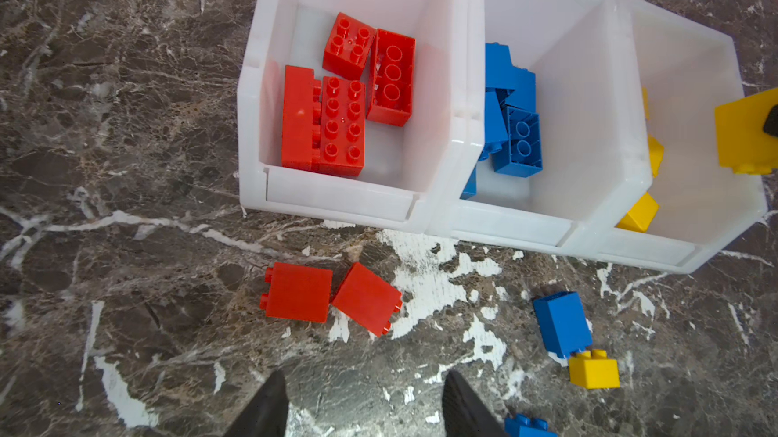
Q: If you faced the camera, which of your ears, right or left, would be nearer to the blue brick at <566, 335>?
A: left
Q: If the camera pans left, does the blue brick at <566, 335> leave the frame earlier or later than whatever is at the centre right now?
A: earlier
